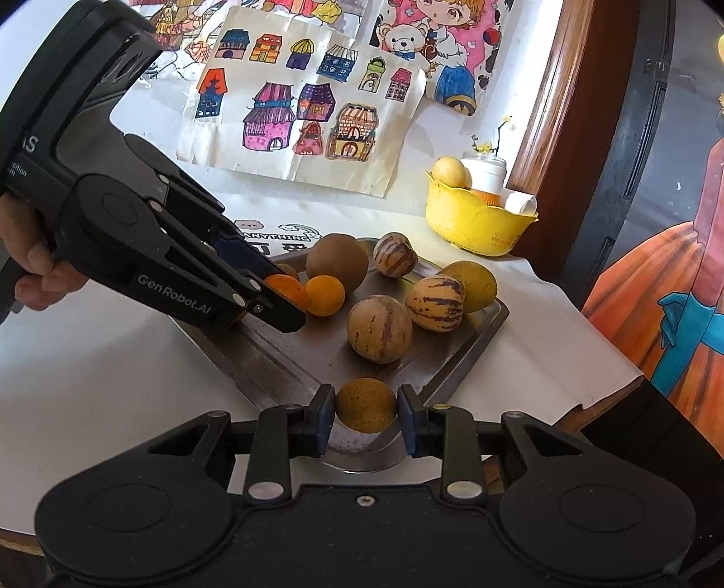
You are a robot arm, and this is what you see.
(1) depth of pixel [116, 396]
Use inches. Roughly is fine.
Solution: 6
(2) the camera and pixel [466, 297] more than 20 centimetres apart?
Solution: Yes
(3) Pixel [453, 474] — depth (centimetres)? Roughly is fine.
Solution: 6
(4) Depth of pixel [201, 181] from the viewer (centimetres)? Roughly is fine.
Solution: 45
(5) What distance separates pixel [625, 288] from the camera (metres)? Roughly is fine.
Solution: 0.58
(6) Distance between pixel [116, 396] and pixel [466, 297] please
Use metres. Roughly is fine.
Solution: 0.30
